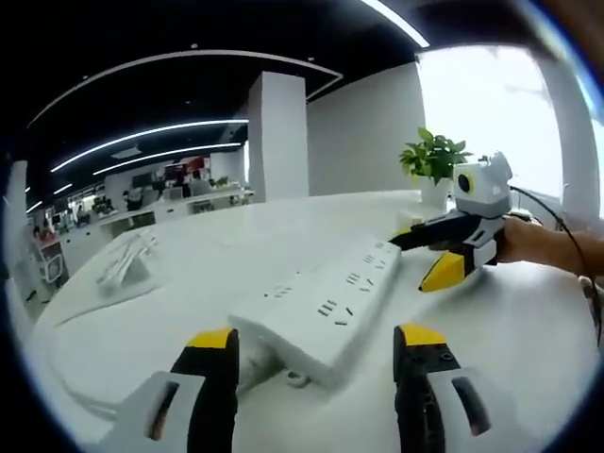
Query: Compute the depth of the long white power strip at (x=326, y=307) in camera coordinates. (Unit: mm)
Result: 130 mm
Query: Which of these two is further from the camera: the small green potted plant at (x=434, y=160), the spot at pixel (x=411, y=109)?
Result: The spot at pixel (x=411, y=109)
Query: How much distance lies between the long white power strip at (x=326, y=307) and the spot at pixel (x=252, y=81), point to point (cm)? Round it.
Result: 392 cm
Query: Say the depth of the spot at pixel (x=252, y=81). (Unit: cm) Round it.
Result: 265 cm
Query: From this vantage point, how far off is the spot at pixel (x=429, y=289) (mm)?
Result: 147 mm
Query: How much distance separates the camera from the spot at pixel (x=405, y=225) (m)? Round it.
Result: 0.37 m
